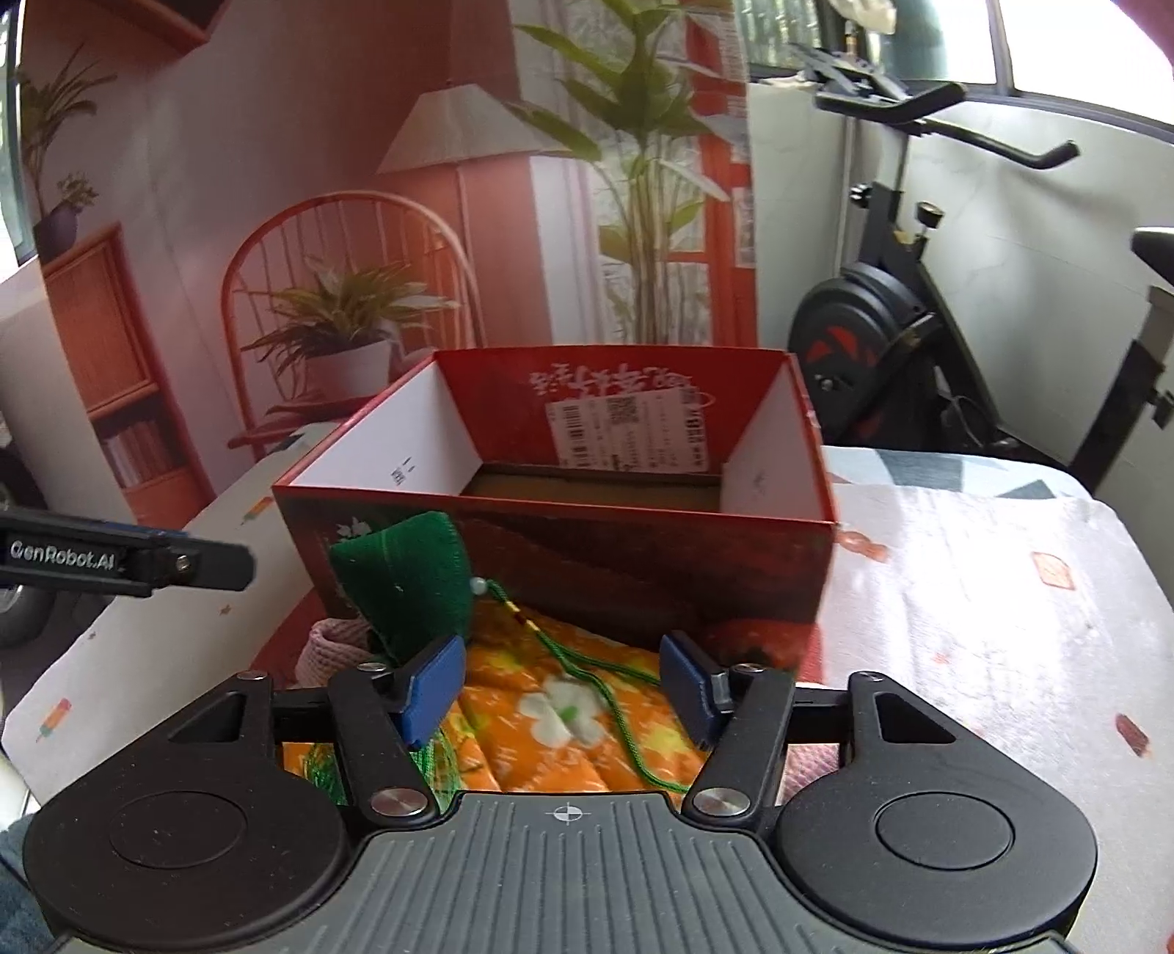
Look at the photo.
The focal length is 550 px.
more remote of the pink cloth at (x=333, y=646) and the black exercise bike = black exercise bike
